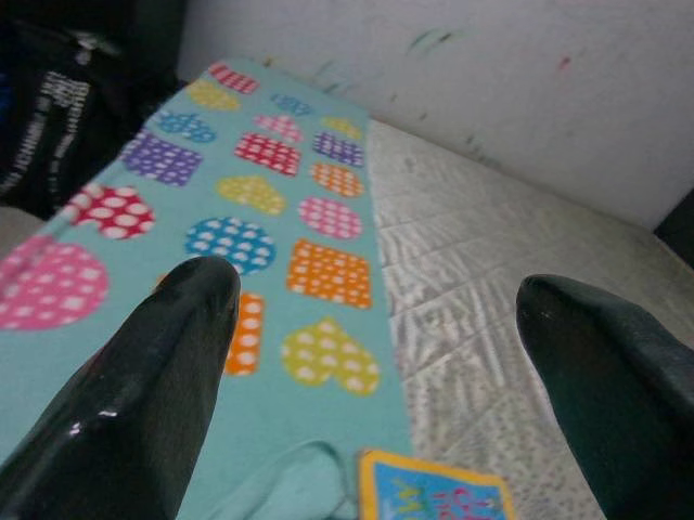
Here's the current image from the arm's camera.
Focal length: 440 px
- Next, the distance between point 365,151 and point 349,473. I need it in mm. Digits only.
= 878
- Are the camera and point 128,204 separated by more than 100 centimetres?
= Nope
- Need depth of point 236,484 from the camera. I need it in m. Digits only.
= 0.378
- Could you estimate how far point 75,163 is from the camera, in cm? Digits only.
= 102.8
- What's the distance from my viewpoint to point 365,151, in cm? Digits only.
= 115.2
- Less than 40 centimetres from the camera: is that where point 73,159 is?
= Nope
